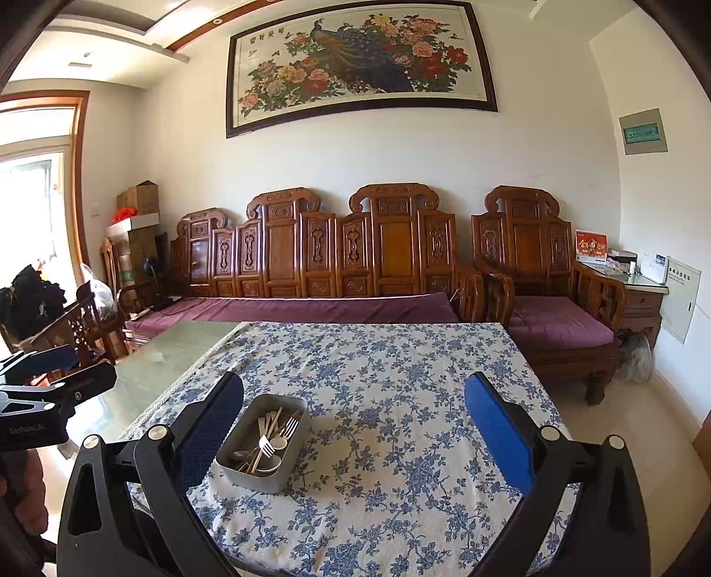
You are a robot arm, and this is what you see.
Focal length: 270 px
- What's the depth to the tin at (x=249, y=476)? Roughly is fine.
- 0.3 metres
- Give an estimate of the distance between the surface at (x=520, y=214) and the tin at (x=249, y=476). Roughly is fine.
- 1.7 metres
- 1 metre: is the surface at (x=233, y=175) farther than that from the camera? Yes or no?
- Yes
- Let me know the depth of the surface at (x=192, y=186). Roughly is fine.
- 1.7 metres
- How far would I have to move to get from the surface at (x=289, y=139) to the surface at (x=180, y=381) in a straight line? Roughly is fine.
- 1.5 metres
